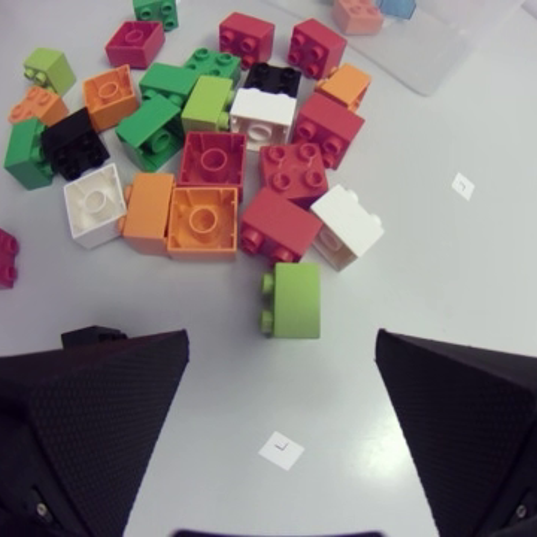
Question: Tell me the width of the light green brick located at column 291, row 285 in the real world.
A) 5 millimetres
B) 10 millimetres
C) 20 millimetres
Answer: C

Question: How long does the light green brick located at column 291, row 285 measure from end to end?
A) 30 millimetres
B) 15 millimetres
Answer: A

